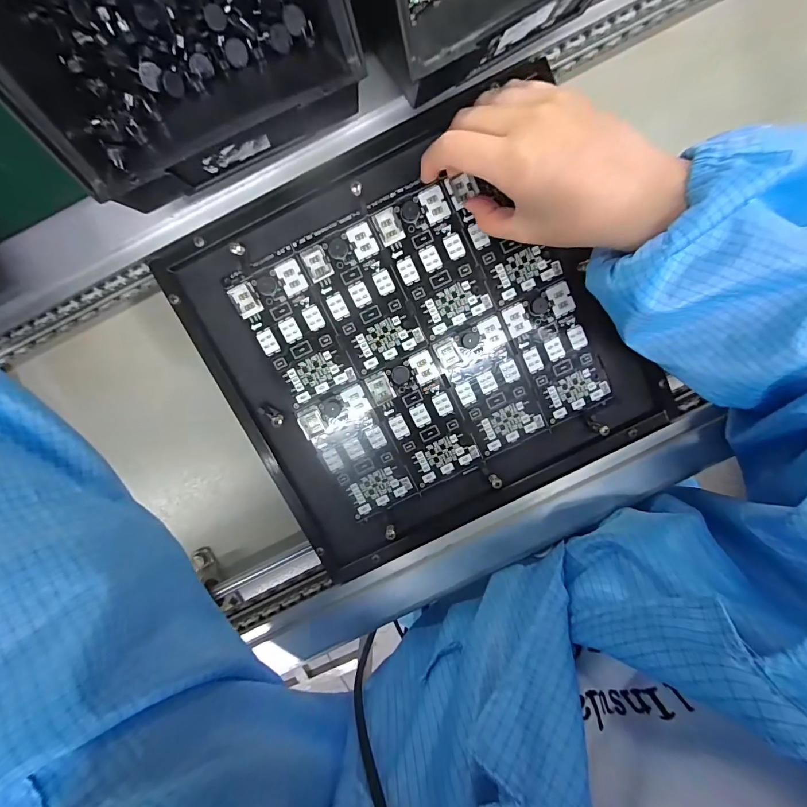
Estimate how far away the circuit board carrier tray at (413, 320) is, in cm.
27.9
